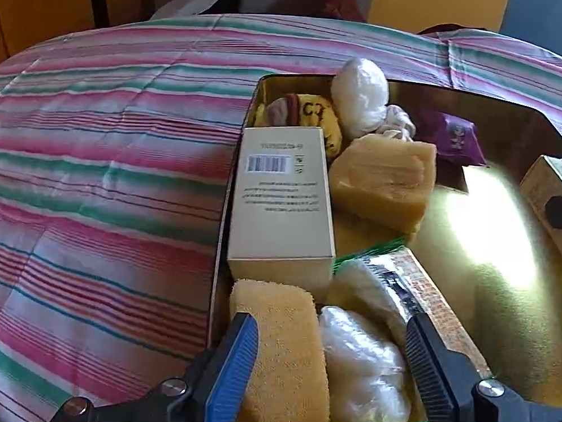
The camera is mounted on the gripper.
If a gripper meant to grasp the leftmost of the yellow sponge or the tan soap block at (384,183) in the image slipped onto the other one, which did it end up grasping?
the tan soap block
Printed on a clear overhead transparency and flipped over, which side of the yellow sponge would the tan soap block at (384,183) show up on, right or left?
left
A rangefinder aimed at the tan soap block at (384,183) accidentally measured the yellow sponge instead. Is the resulting reading for the tan soap block at (384,183) too high or too low?
too low
